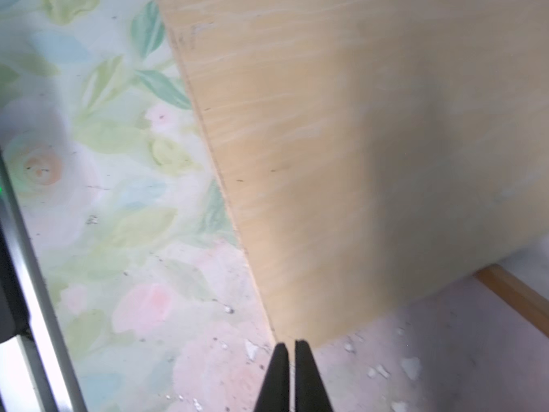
The side offset from the fingertips to the flat board @ (397, 114) works out to 3.7 inches right.
In the wrist view, the vertical jog that puts the tool tip in line with the flat board @ (397, 114) is 1.7 inches up.
The flat board @ (397, 114) lies at roughly 9.1 inches from the camera.
